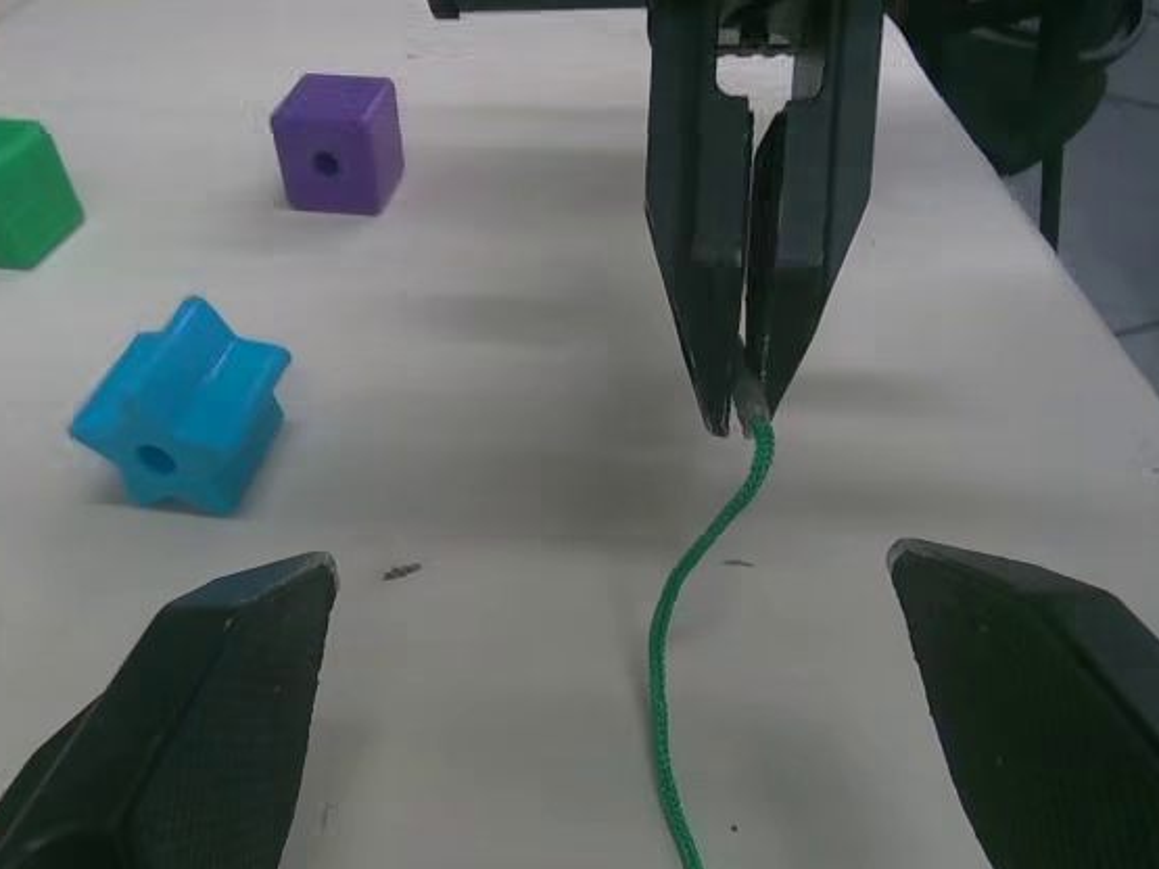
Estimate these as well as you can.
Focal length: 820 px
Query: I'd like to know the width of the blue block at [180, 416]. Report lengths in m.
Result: Approximately 0.030 metres.
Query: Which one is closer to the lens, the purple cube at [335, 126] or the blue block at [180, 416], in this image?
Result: The blue block.
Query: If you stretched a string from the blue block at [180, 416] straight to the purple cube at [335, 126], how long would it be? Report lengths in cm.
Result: Approximately 10.7 centimetres.
